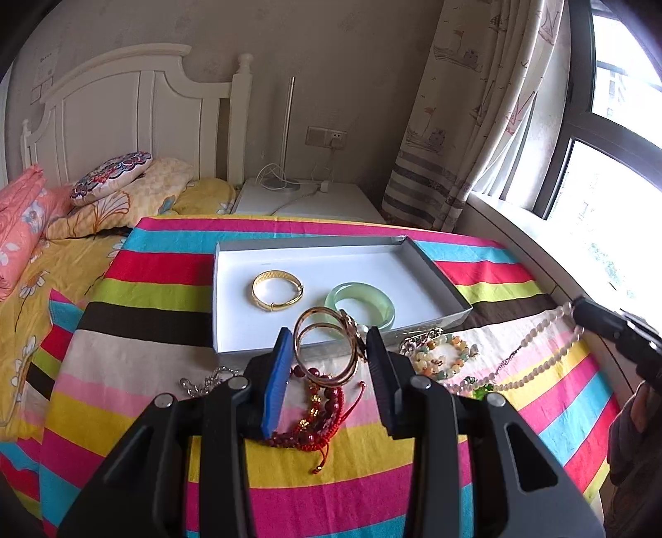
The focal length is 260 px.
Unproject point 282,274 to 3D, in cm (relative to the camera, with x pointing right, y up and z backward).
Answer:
(-5.7, -0.3, -30.9)

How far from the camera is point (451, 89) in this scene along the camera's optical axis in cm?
64.4

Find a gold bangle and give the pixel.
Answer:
(276, 290)

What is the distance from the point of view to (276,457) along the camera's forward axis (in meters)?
0.153

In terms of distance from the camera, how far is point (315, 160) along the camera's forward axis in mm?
1068

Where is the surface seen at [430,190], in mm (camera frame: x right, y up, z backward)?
(369, 300, -844)

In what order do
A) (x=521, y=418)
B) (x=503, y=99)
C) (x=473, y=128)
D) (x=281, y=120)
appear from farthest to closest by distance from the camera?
(x=281, y=120) → (x=473, y=128) → (x=503, y=99) → (x=521, y=418)

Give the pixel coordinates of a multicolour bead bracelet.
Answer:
(445, 356)

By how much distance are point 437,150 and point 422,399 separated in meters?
0.921

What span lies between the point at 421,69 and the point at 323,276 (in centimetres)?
114.3

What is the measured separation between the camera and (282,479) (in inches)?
5.47

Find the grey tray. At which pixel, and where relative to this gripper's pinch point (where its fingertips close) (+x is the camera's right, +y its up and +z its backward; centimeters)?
[439,286], offset (15.3, 1.6, -20.3)

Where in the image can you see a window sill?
(538, 240)

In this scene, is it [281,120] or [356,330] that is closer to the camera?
[356,330]

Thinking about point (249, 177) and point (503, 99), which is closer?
point (503, 99)

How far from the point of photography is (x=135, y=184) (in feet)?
2.141

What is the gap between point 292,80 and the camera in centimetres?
76.6

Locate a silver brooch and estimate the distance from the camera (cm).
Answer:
[205, 383], 18.2 cm

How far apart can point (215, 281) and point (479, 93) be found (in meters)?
0.904

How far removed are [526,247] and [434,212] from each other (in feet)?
1.359

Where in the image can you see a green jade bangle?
[364,304]

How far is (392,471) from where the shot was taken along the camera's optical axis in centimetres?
15.2

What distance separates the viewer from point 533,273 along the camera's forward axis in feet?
1.514
